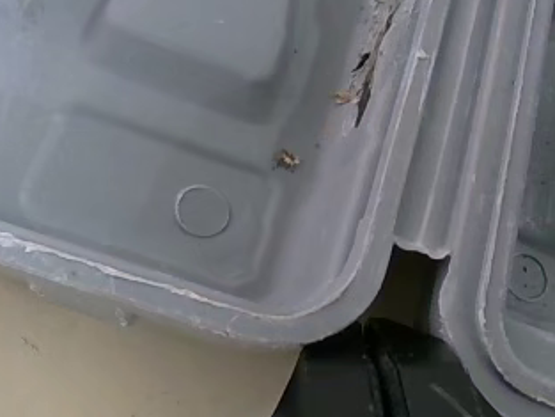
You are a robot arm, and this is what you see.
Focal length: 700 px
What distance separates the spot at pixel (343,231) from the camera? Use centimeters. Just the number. 8.8
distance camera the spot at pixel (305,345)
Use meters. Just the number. 0.083
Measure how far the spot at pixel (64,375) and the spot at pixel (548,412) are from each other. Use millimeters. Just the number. 62
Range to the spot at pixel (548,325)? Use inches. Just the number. 4.0
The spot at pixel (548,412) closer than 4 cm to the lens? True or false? False
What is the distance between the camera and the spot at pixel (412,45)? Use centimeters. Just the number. 9.6
